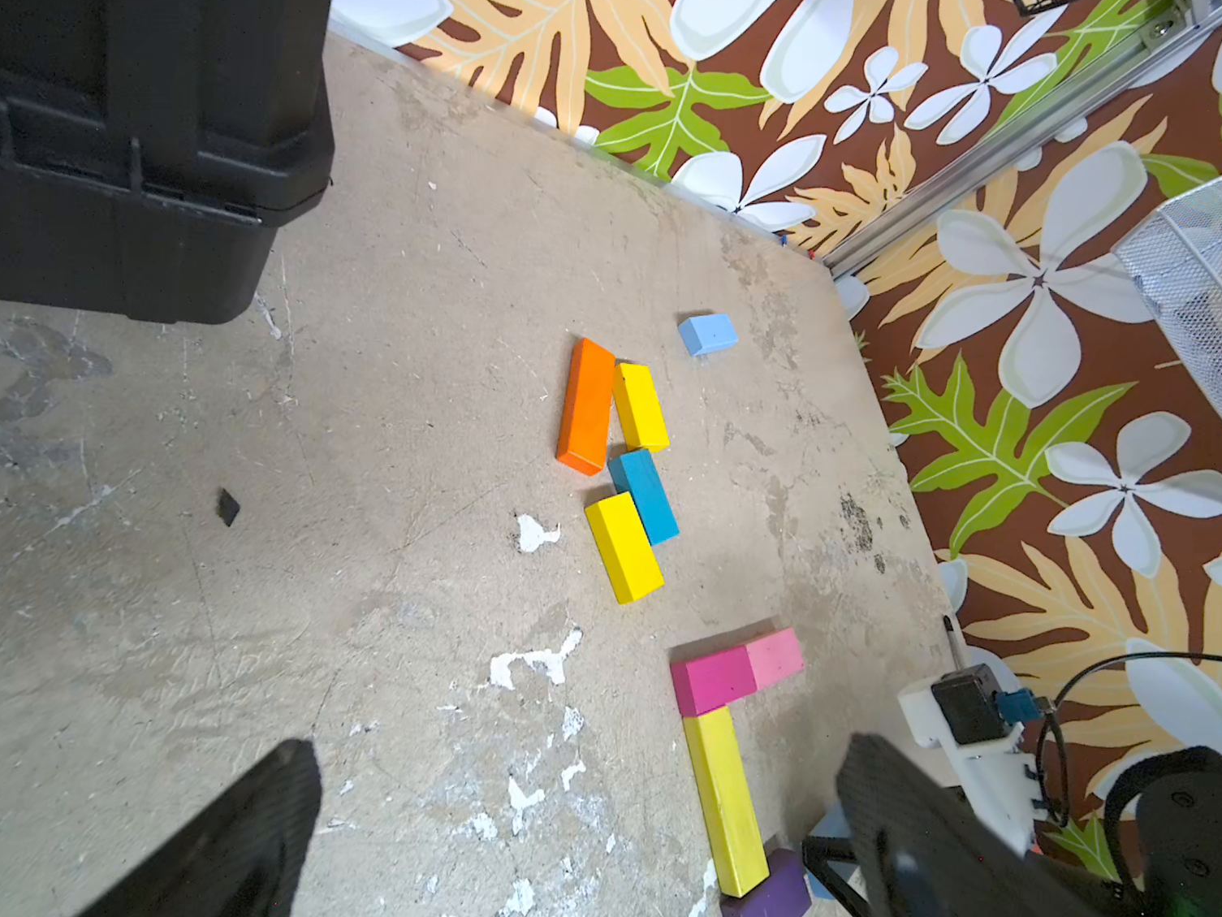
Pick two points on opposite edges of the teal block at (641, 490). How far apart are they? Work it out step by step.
Actual span ≈ 6.0 cm
Opposite edges: (627, 453), (661, 543)
Span in pixels = √((661 − 627)² + (543 − 453)²) = 96 px
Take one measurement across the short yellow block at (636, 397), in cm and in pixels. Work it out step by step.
Actual span ≈ 6.4 cm
Opposite edges: (627, 362), (650, 453)
Span in pixels = √((650 − 627)² + (453 − 362)²) = 94 px
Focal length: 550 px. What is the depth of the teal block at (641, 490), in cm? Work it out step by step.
Distance = focal length × actual span / span in pixels = 550 × 6.0 / 96 = 34.4 cm
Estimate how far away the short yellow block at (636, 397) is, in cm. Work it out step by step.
Distance = focal length × actual span / span in pixels = 550 × 6.4 / 94 = 37.4 cm
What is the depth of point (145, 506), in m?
0.21
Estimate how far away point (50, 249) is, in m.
0.18
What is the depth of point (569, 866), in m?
0.27
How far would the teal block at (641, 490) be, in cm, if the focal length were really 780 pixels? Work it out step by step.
Distance = focal length × actual span / span in pixels = 780 × 6.0 / 96 = 48.8 cm
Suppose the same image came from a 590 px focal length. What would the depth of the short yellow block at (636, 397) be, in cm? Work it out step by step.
Distance = focal length × actual span / span in pixels = 590 × 6.4 / 94 = 40.2 cm
